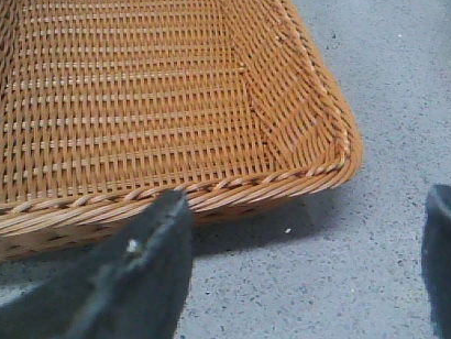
* **the brown wicker basket at (135,57) ahead of fingertips along the gripper's pointing direction (mm):** 308
* **lateral correction for the brown wicker basket at (135,57) (mm):** 127 to the left
